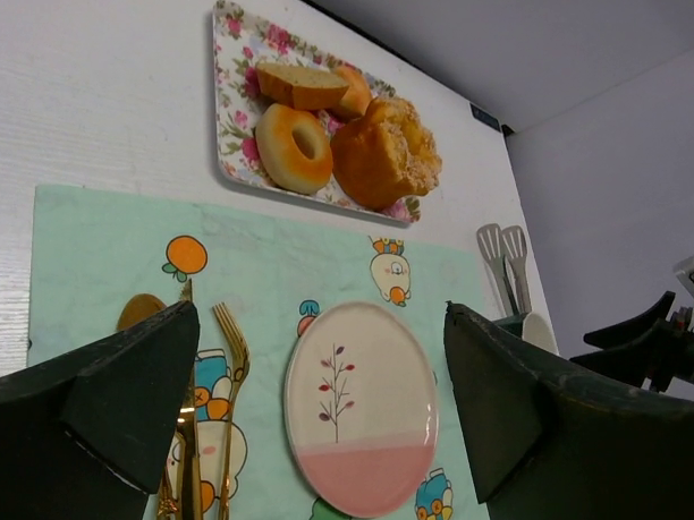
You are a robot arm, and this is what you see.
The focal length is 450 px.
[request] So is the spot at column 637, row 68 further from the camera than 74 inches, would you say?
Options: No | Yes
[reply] No
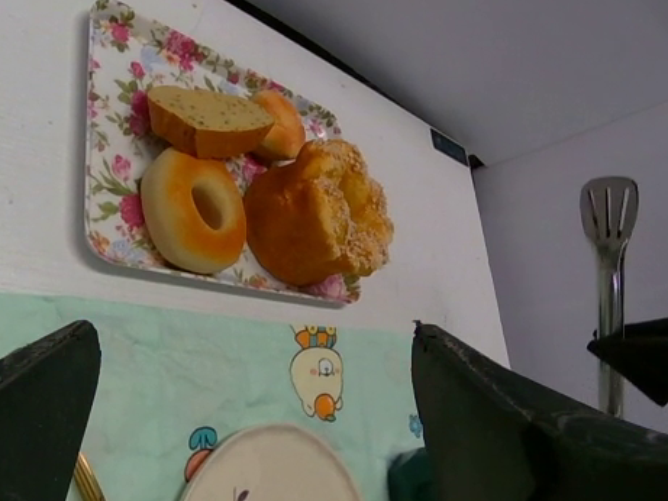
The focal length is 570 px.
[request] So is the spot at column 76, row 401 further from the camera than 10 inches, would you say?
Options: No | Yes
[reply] No
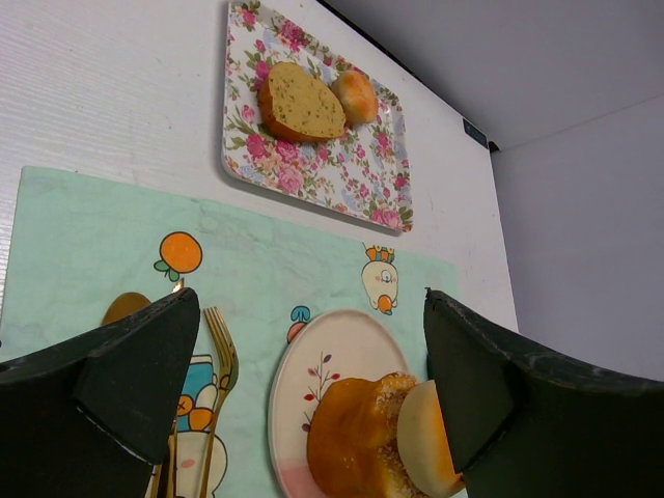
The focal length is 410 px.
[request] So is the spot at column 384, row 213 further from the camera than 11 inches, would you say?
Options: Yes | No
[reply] Yes
